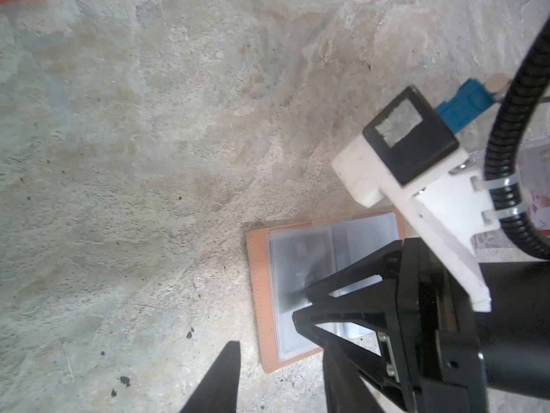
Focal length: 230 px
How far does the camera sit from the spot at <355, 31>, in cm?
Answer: 23.1 centimetres
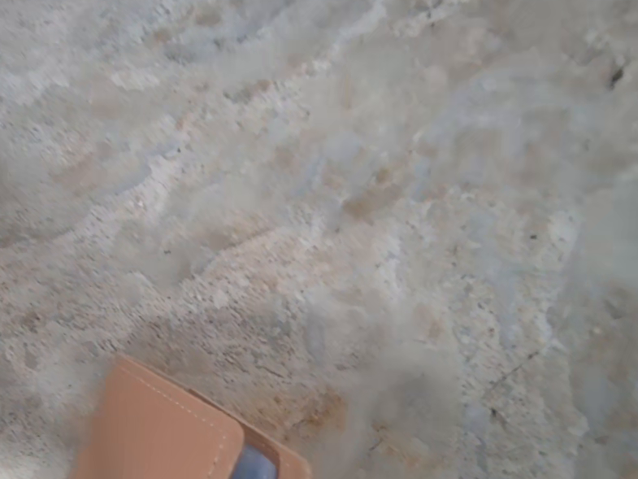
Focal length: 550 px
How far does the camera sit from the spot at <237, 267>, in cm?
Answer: 17.9 centimetres
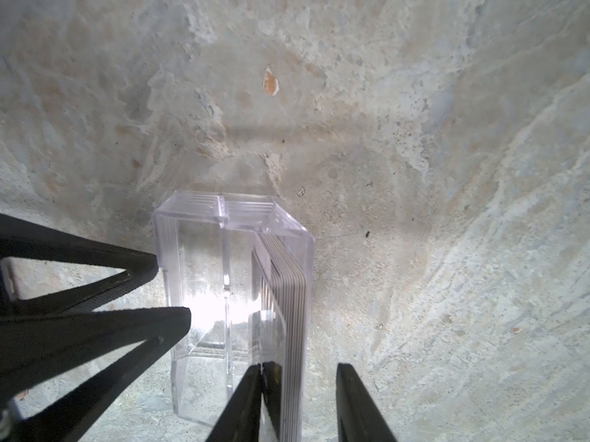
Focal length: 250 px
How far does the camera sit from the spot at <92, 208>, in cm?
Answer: 15.5 centimetres
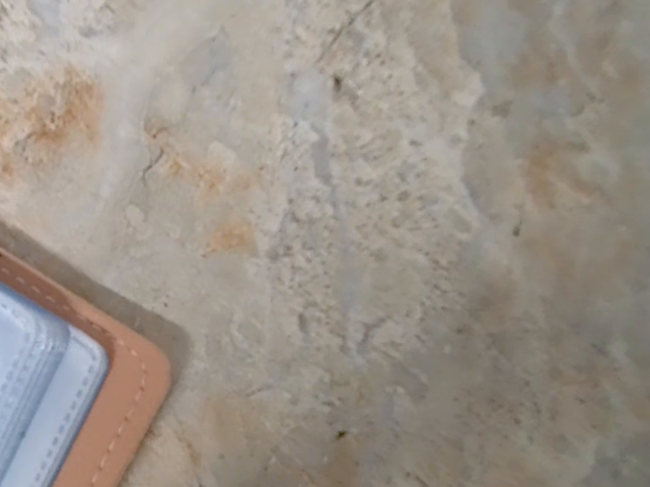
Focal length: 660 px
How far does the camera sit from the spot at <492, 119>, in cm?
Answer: 11.9 centimetres
